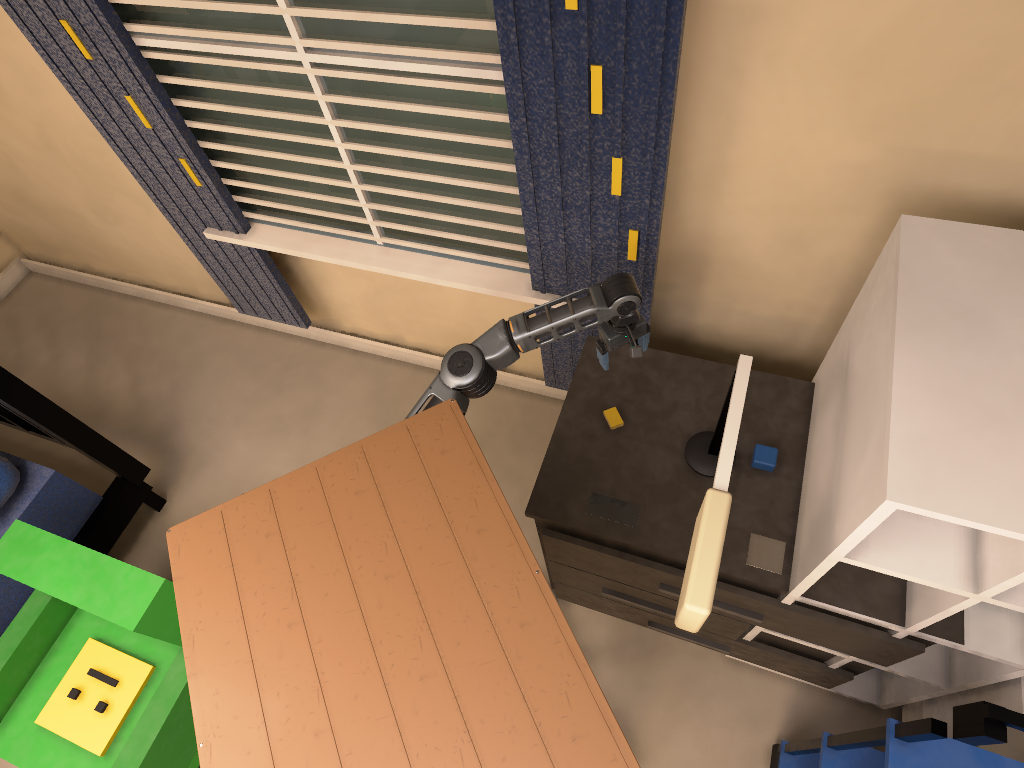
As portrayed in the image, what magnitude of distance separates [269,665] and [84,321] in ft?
10.49

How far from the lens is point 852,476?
44.71 inches

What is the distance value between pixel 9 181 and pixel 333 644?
3.23 meters

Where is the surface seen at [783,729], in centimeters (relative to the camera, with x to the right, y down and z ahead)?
(87.8, 111.7, 199.6)

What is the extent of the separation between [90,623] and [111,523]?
0.43 m

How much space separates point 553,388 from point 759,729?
144.4 cm

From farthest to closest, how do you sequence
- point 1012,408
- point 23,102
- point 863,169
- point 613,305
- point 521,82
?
point 23,102, point 863,169, point 521,82, point 613,305, point 1012,408

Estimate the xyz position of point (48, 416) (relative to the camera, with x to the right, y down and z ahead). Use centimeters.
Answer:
(-157.0, 11.0, 209.1)

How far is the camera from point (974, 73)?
1.22 metres

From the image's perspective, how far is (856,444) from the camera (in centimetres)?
115.9

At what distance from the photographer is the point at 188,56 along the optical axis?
5.603 feet

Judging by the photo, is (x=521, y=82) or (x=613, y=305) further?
(x=521, y=82)

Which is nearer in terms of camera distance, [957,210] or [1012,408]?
[1012,408]

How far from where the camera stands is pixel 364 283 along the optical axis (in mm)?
2643

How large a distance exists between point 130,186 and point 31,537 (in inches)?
59.84

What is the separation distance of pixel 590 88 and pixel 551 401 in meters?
1.59

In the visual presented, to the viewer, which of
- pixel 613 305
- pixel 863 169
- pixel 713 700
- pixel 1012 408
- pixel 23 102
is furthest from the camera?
pixel 23 102

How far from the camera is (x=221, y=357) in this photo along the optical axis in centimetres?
312.4

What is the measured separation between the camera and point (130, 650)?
81.97 inches

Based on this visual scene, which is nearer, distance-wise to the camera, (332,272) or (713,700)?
(713,700)

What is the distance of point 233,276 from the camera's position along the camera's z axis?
2.61 m

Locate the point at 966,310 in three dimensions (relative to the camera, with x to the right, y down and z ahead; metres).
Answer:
(0.805, -0.130, 1.093)

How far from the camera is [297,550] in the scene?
1.07 metres
